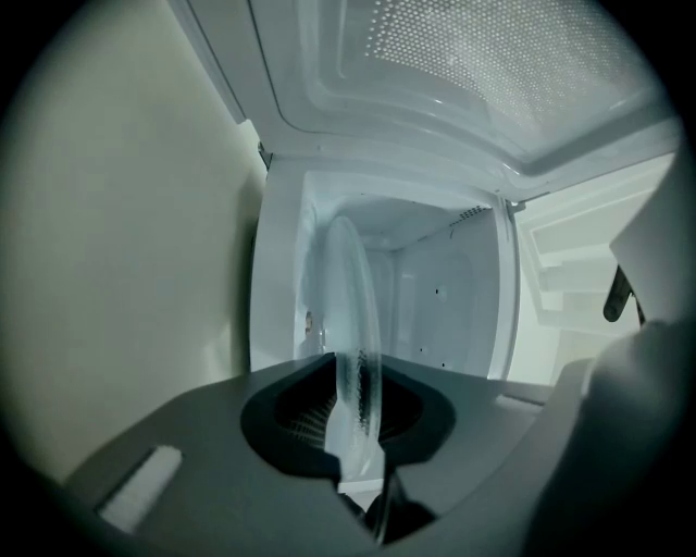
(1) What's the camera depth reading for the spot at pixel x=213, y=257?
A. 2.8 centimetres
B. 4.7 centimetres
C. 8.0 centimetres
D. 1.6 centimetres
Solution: C. 8.0 centimetres
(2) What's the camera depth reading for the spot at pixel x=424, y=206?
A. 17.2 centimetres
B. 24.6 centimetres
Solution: A. 17.2 centimetres
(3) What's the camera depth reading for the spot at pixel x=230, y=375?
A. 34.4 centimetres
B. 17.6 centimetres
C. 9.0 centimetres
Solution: C. 9.0 centimetres
